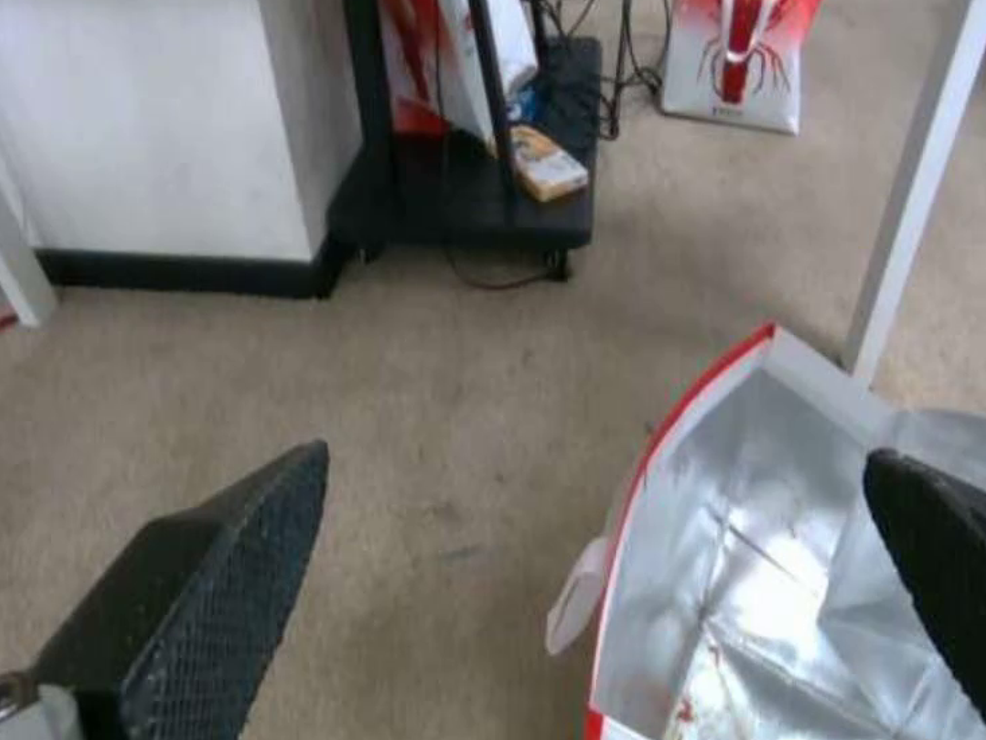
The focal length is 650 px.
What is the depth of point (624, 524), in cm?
37.3
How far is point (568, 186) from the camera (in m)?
1.043
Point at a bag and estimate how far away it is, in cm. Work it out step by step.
Location: (748, 3)
Endpoints: (675, 17), (803, 39)
Apparent span = √((803 − 675)² + (39 − 17)²) = 130 px
Physical span ≈ 25.2 cm
Depth = focal length × physical span ÷ apparent span = 650 × 25.2 ÷ 130 = 126.0 cm
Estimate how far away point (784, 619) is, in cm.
59.4
